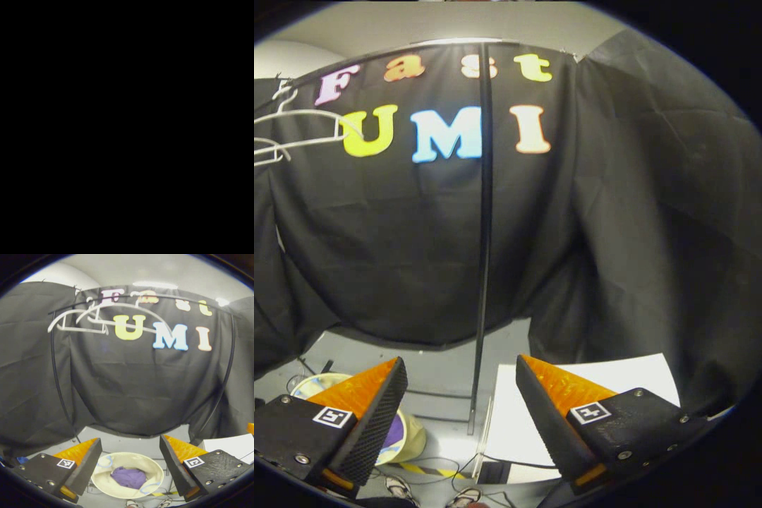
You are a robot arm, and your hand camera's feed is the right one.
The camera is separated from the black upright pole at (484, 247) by 38.3 cm.
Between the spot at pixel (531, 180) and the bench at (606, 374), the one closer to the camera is the bench at (606, 374).
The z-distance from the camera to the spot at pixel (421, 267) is 103.6 cm.
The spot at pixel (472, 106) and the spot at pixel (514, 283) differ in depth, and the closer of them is the spot at pixel (472, 106).
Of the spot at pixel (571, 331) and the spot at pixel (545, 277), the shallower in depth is the spot at pixel (571, 331).
